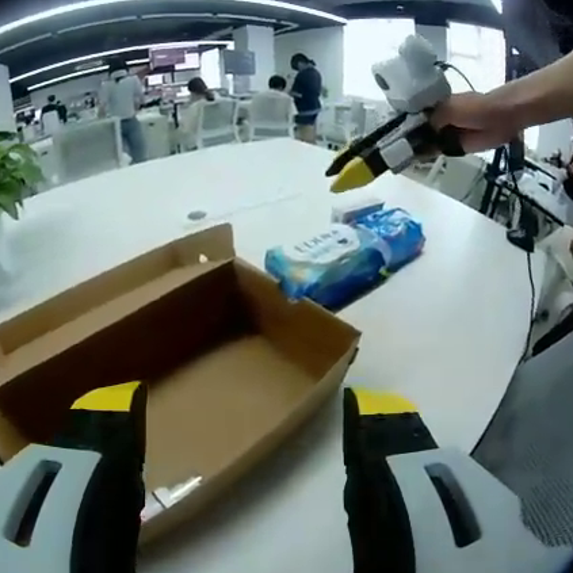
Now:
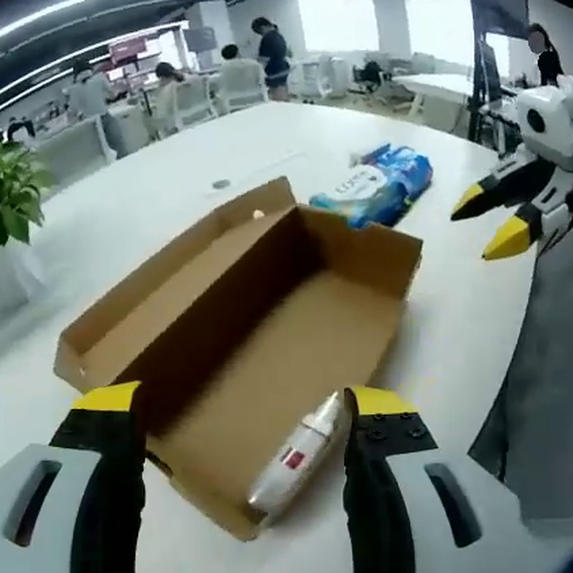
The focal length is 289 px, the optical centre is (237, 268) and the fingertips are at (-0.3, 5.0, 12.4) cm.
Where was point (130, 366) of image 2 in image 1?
[21, 375]
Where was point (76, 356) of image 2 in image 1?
out of view
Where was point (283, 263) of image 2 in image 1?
[208, 317]
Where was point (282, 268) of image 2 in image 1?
[206, 323]
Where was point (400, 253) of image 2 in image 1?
[330, 339]
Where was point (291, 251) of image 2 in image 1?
[223, 305]
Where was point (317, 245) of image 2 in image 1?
[249, 307]
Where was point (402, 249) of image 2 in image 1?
[334, 336]
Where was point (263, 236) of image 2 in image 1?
[187, 283]
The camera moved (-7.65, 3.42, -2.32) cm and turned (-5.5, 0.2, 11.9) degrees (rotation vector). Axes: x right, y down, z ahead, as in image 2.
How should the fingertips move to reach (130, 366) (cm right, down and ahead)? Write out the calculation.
Same point in image 1: (21, 375)
Lens distortion: too large to triangulate
Depth by eye ≈ 20.7 cm
Right of the camera ≈ -8.4 cm
Down from the camera ≈ 7.7 cm
Offset = (right, down, depth) - fingertips = (-8.4, 7.7, 20.7) - (-0.3, 5.0, 12.4) = (-8.1, 2.7, 8.3) cm
Would the fingertips close on that exact spot? no
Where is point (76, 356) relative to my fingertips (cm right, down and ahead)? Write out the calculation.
Same point in image 1: out of view, so can't triangulate
Depth by eye ≈ 29.3 cm
Right of the camera ≈ -19.1 cm
Down from the camera ≈ 10.5 cm
Offset = (right, down, depth) - fingertips = (-19.1, 10.5, 29.3) - (-0.3, 5.0, 12.4) = (-18.8, 5.5, 16.9) cm
Would the fingertips close on that exact spot? no
